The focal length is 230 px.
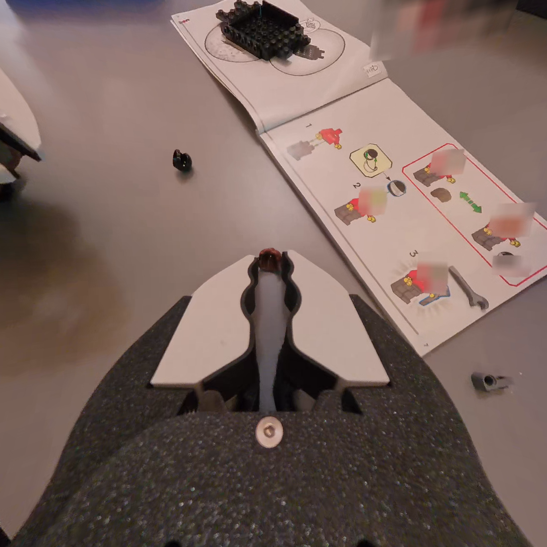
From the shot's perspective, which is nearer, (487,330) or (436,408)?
(436,408)

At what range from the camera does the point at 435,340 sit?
0.13 m

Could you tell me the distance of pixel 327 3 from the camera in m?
0.24

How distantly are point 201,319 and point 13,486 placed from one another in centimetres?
14.5

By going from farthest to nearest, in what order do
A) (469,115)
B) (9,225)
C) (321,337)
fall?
(469,115) → (9,225) → (321,337)

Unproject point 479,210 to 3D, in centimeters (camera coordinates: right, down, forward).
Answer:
(14.1, -4.3, 15.7)

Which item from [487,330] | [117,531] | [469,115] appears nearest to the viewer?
[117,531]

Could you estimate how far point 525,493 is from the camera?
112 millimetres

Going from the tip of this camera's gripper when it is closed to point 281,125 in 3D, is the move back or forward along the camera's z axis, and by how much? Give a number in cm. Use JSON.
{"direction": "forward", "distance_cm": 3.9}

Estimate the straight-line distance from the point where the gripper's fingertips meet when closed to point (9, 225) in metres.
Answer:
0.19

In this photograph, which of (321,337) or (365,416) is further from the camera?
(321,337)

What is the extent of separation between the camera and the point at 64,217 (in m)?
0.17

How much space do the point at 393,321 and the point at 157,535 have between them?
0.13m

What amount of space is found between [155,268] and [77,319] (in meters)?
0.06

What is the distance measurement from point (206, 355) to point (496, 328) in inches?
6.56

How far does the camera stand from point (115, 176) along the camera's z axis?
0.18 meters

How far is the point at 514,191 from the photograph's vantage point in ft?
0.54

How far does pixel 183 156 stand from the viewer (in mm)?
169

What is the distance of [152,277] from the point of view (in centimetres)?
15.1

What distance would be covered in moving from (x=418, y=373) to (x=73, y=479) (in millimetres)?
84

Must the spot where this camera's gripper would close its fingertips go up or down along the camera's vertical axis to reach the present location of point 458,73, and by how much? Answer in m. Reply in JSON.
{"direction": "up", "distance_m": 0.167}

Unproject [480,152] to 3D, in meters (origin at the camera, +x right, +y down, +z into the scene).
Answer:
(0.159, -0.093, 0.176)

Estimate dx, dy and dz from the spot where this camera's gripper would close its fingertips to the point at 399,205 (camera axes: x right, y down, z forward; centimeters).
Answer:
(8.9, -3.8, 1.6)

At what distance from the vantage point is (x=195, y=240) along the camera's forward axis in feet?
0.52

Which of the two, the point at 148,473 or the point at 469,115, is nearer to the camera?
the point at 148,473

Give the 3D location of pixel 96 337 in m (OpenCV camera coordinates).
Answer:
(-0.108, 0.039, 0.139)

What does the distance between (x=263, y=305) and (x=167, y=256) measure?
7.3 cm
